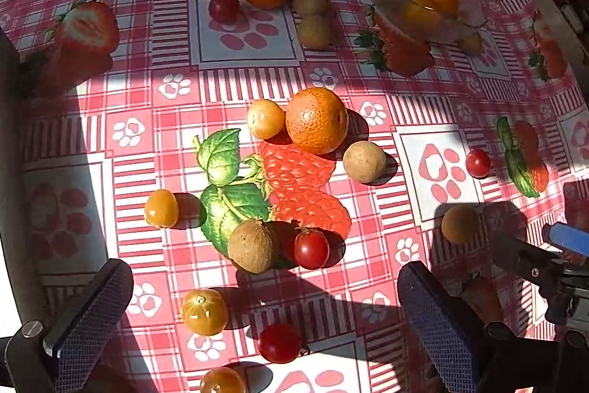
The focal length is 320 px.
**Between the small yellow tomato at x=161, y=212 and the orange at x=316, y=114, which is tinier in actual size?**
The small yellow tomato

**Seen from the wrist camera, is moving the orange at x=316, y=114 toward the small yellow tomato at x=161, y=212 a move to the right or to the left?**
Left

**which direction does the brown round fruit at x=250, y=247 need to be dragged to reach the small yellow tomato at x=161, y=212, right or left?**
Left

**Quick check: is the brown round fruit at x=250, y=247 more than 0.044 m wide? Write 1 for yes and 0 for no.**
0

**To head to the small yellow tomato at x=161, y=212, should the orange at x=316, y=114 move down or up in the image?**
Down

